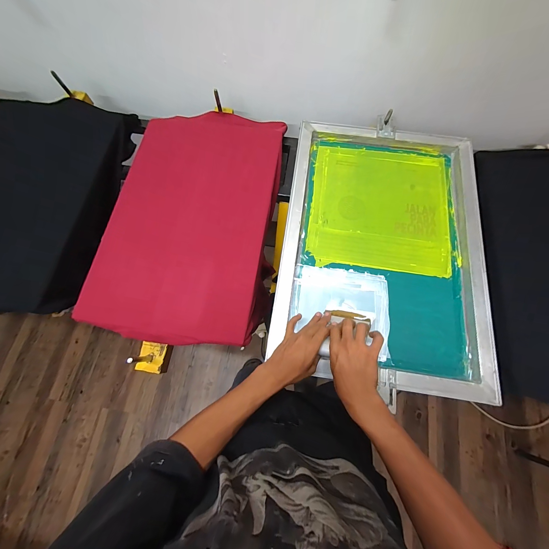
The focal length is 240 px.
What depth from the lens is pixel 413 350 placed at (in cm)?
51.6

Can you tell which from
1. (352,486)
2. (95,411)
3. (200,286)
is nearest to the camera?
(352,486)

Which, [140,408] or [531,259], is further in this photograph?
[140,408]

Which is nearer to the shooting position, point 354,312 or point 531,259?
point 354,312

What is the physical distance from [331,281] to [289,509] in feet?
1.34

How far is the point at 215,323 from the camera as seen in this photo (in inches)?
21.37

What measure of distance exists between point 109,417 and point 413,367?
1486 mm

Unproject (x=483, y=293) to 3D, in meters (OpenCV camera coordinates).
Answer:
(0.465, 0.042, 0.527)

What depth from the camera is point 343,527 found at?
0.22 meters

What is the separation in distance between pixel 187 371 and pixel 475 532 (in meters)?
1.28

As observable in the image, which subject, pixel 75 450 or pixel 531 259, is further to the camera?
pixel 75 450

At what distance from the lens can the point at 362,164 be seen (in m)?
0.66

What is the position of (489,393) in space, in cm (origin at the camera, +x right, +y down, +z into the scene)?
(42.7, 23.5, 47.0)

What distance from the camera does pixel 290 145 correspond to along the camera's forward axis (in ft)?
2.54

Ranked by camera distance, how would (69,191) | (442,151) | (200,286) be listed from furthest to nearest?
(69,191) → (442,151) → (200,286)

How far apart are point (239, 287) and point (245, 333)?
107 millimetres

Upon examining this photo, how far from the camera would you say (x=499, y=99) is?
720 mm

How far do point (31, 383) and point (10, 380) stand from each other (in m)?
0.12

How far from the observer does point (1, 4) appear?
823 mm

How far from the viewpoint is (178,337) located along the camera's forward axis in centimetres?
54.0

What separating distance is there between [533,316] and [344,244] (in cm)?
64.0

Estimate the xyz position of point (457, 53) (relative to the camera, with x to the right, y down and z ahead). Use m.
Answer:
(0.528, -0.639, 0.685)

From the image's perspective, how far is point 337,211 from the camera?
2.034 ft
